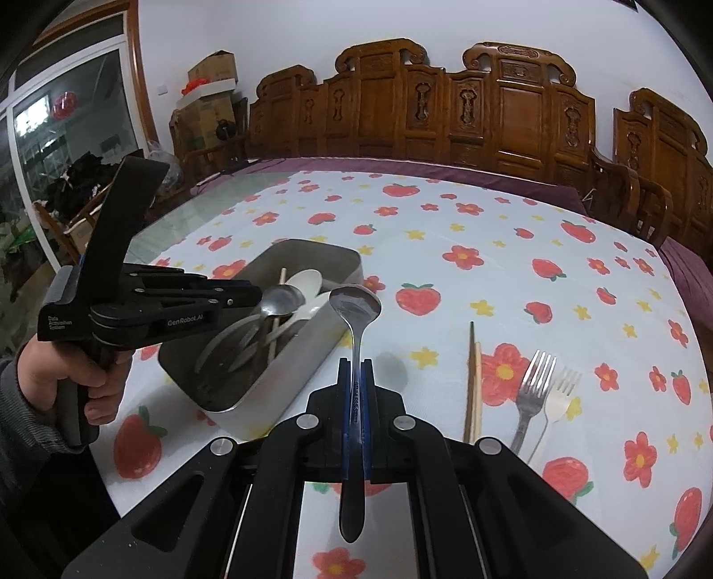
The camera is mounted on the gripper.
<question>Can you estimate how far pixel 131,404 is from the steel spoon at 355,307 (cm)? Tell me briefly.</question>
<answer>They're about 28.8 cm apart.</answer>
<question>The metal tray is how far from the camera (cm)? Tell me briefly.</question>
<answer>I'd say 21.9 cm.</answer>
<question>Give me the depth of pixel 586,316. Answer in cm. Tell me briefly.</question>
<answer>Depth: 24.1 cm.</answer>
